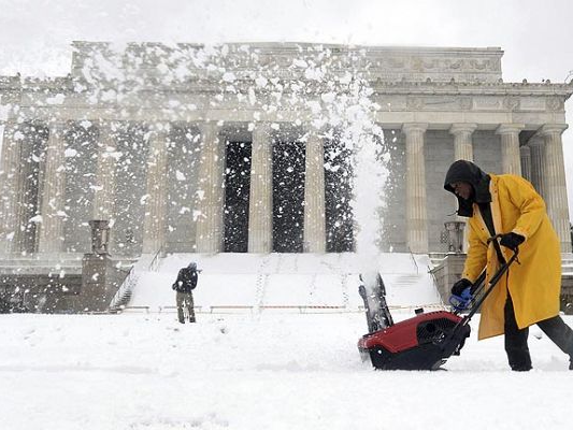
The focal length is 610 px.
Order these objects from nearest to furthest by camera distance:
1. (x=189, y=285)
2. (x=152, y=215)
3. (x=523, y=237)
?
1. (x=523, y=237)
2. (x=189, y=285)
3. (x=152, y=215)

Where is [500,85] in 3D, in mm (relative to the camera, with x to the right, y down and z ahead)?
(12309, -7452, 34954)

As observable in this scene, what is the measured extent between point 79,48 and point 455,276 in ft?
90.8

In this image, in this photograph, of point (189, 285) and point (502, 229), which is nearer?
point (502, 229)

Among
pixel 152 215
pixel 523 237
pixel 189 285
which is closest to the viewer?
pixel 523 237

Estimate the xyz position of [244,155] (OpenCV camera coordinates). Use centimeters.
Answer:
(-269, -383, 3916)

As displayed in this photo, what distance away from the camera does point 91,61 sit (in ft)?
123

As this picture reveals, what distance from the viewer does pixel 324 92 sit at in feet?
114

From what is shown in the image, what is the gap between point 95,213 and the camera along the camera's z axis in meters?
34.1

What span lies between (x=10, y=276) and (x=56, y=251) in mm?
9997

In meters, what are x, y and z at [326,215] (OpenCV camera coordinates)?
(2.58, 0.04, 39.54)

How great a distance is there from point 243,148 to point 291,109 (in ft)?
18.0

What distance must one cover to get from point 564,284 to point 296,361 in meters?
19.1

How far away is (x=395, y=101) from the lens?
115 ft

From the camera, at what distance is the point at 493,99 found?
115 ft

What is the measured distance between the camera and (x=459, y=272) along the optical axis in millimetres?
21260

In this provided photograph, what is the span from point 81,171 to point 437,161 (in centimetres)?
2201

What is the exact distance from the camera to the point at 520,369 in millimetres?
5083

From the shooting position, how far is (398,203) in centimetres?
3777

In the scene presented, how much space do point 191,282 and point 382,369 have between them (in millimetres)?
9570

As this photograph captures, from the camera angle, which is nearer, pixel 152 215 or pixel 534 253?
pixel 534 253

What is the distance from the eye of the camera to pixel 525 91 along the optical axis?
34969 millimetres

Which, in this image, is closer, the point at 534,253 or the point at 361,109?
the point at 534,253
